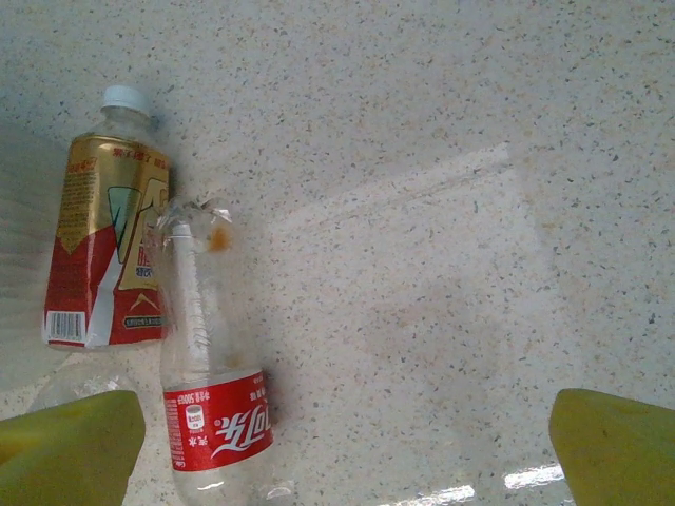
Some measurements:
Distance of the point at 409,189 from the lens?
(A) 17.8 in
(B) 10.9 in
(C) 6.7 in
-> B
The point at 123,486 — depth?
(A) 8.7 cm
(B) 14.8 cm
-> A
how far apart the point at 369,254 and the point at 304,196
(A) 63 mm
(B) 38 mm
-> A
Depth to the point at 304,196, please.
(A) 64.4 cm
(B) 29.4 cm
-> B
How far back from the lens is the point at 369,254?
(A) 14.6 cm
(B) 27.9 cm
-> B
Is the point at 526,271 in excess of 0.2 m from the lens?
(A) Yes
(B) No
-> A
